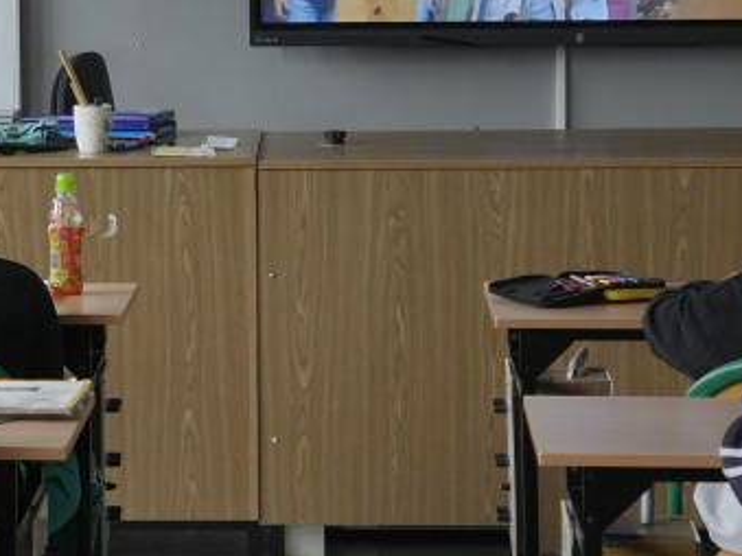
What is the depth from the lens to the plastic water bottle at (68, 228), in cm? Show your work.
Opposite edges: (67, 172), (65, 297)
Actual span across the line of sight: about 25.1 cm
Apparent span = sqrt((67 - 65)^2 + (297 - 172)^2) = 125 px
Focal length: about 2250 px
Depth = focal length * actual span / apparent span = 2250 * 25.1 / 125 = 451.8 cm
